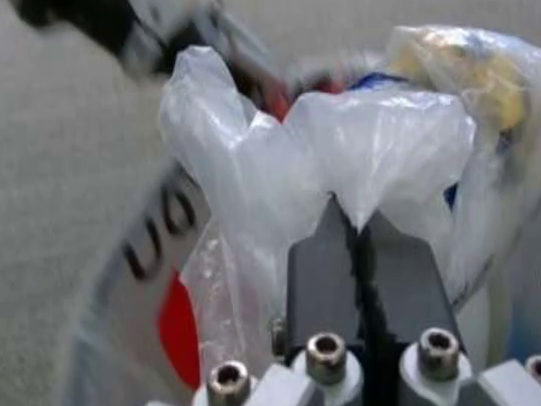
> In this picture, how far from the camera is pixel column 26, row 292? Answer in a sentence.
The estimated depth of pixel column 26, row 292 from the camera is 78.2 cm.
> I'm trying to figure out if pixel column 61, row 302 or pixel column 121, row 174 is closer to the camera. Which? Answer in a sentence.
Between pixel column 61, row 302 and pixel column 121, row 174, the lens is nearest to pixel column 61, row 302.
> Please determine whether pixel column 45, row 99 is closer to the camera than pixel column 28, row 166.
no
